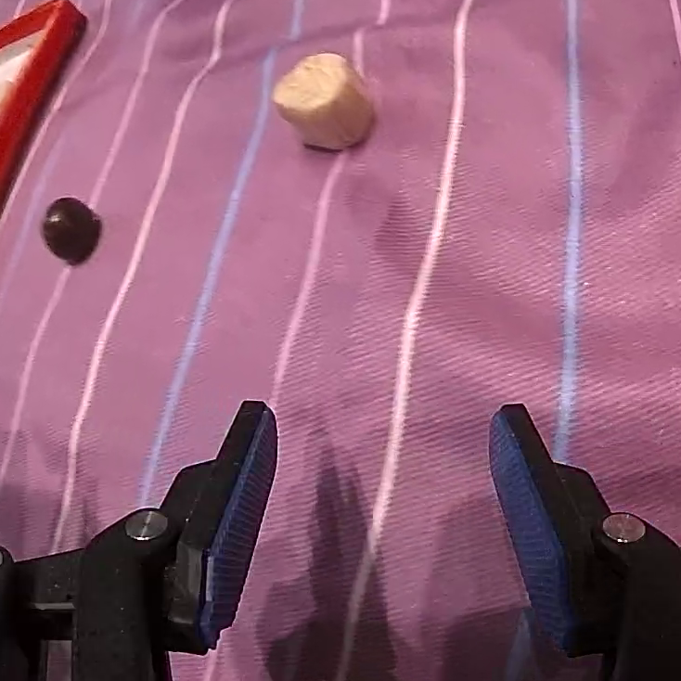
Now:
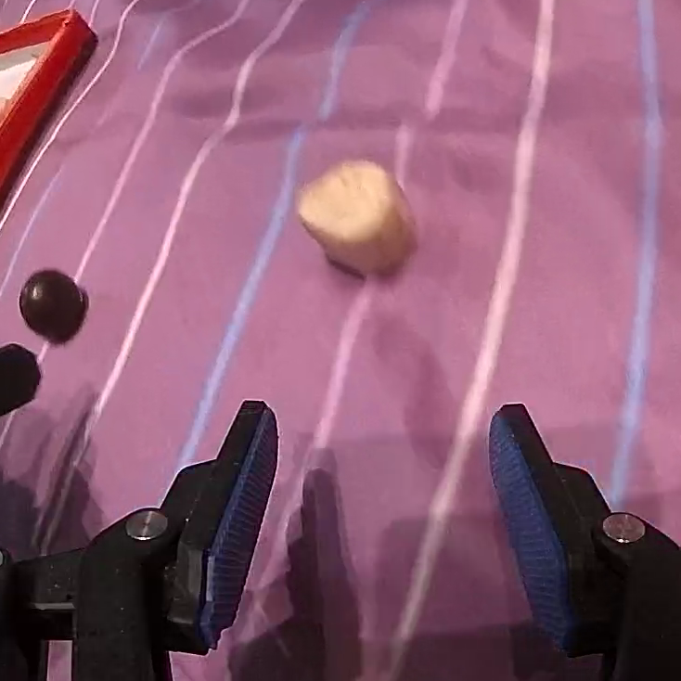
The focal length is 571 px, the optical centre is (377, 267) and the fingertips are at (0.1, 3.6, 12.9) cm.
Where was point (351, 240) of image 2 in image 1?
[317, 111]
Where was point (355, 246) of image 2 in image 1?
[323, 118]
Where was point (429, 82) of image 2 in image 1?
[379, 0]
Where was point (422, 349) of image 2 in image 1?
[389, 198]
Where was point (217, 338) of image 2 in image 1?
[215, 227]
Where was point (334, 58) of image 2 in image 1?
out of view
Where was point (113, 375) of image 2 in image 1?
[124, 286]
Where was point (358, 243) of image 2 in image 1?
[324, 113]
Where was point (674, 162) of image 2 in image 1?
[595, 28]
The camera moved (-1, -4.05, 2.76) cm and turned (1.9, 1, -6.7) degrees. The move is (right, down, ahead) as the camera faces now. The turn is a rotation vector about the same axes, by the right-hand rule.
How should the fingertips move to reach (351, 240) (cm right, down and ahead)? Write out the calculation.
In image 1: (317, 111)
Lens distortion: small
Corrected for the turn = (317, 111) rotated by (-1.9, -1, 6.7) degrees = (325, 124)
Shift in y = 124 - 240 = -116 px
Pixels from centre = 124 - 267 = -143 px
Depth = (focal length · move down - pixels from centre · move ahead) / shift = (571 · (-4.05) - (-143) · 2.76) / (-116) = (-2312.55 - (-394.68)) / (-116) = -1917.87 / (-116) = 16.5 cm
Right of the camera = (x - centre x) · depth / focal length = (351 - 377) · 16.5 / 571 = -0.8 cm
Down from the camera = (y - centre y) · depth / focal length = (240 - 267) · 16.5 / 571 = -0.8 cm
Offset = (right, down, depth) - fingertips = (-0.8, -0.8, 16.5) - (0.1, 3.6, 12.9) = (-0.9, -4.4, 3.6) cm
Is that point where the fingertips would close? no
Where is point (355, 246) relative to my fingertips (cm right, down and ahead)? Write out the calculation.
In image 1: (323, 118)
Lens distortion: small
Corrected for the turn = (323, 118) rotated by (-1.9, -1, 6.7) degrees = (330, 132)
Shift in y = 132 - 246 = -114 px
Pixels from centre = 132 - 267 = -135 px
Depth = (focal length · move down - pixels from centre · move ahead) / shift = (571 · (-4.05) - (-135) · 2.76) / (-114) = (-2312.55 - (-372.6)) / (-114) = -1939.95 / (-114) = 17.0 cm
Right of the camera = (x - centre x) · depth / focal length = (355 - 377) · 17.0 / 571 = -0.7 cm
Down from the camera = (y - centre y) · depth / focal length = (246 - 267) · 17.0 / 571 = -0.6 cm
Offset = (right, down, depth) - fingertips = (-0.7, -0.6, 17.0) - (0.1, 3.6, 12.9) = (-0.8, -4.2, 4.1) cm
Is that point where the fingertips would close? no
